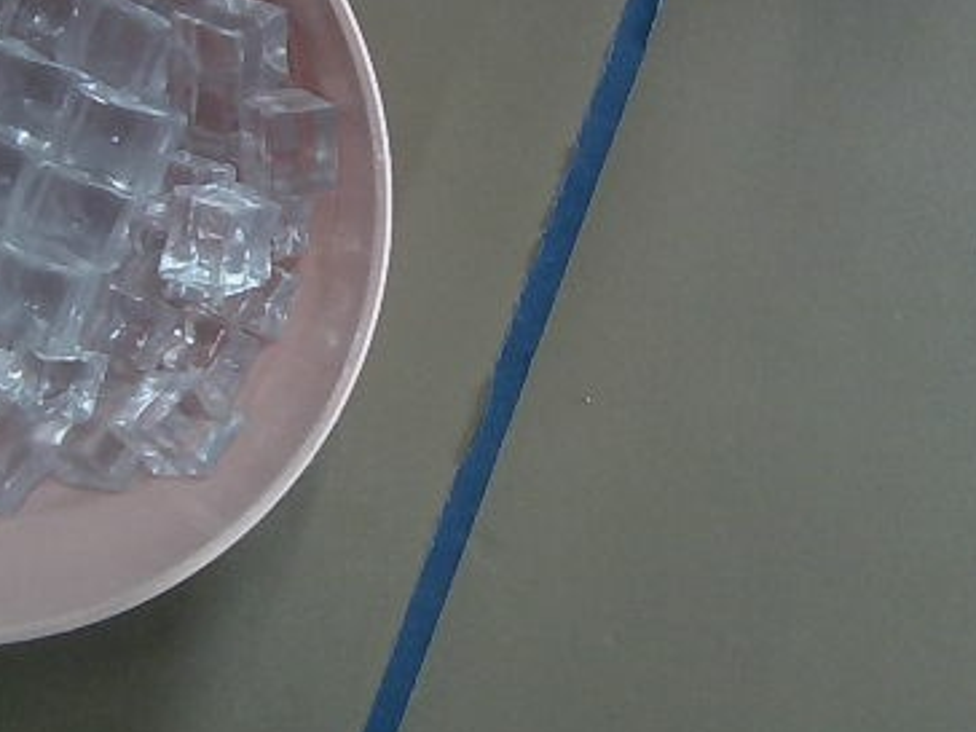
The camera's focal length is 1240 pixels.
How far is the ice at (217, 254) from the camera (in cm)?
31.9
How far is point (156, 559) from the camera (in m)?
0.29
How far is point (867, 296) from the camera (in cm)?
37.0
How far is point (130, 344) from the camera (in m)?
0.33
